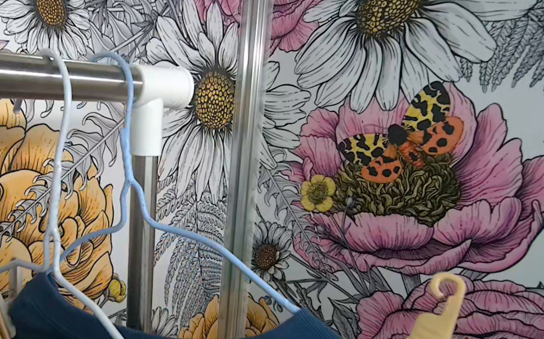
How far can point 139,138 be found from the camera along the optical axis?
0.26 m

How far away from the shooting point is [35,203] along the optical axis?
1.343 ft

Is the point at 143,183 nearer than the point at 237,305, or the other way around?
the point at 143,183

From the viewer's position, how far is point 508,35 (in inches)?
23.58

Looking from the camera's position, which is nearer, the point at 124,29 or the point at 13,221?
the point at 13,221

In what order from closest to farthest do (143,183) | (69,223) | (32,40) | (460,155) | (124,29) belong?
(143,183) → (32,40) → (69,223) → (124,29) → (460,155)

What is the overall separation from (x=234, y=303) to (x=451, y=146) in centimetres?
43.9

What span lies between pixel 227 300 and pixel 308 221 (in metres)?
0.22

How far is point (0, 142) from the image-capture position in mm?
365

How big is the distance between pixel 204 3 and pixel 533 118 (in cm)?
44.3

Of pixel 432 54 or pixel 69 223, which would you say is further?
pixel 432 54

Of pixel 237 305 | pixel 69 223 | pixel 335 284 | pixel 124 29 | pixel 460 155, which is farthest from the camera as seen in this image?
pixel 237 305

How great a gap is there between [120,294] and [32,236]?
17.9 cm

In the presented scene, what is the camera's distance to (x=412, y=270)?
665 mm

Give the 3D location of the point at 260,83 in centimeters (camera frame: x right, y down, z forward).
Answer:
(-2.8, -14.6, 74.6)

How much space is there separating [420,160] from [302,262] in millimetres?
241

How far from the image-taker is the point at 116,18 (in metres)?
0.48

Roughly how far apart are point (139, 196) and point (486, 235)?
1.650 feet

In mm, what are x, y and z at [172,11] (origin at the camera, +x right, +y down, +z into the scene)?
(-146, -220, 572)

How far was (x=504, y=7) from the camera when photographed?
1.962ft

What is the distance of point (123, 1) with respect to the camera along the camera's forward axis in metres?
0.49

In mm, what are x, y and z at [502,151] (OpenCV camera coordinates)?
(266, -21, 609)

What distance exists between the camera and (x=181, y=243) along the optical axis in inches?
26.18
